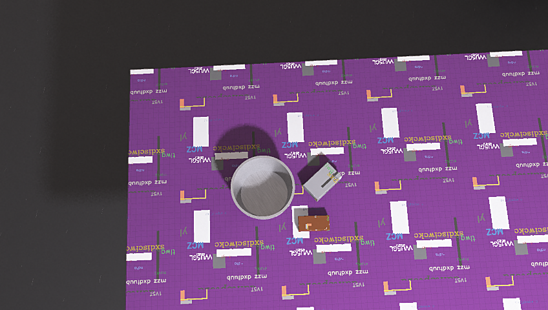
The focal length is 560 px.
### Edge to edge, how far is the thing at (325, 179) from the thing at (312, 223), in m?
0.028

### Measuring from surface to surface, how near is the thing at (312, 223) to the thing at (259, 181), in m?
0.026

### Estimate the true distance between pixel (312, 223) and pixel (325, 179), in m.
0.082

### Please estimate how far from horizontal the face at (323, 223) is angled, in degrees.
0

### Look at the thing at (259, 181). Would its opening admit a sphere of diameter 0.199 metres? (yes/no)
no

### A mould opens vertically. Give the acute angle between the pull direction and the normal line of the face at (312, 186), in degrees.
0

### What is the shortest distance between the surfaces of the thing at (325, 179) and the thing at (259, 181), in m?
0.021

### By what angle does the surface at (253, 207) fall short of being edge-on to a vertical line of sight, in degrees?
90

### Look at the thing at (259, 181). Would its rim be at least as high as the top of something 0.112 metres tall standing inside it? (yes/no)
no

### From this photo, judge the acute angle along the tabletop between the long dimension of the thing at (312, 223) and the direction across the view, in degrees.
2

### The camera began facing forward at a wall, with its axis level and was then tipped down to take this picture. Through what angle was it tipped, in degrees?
76

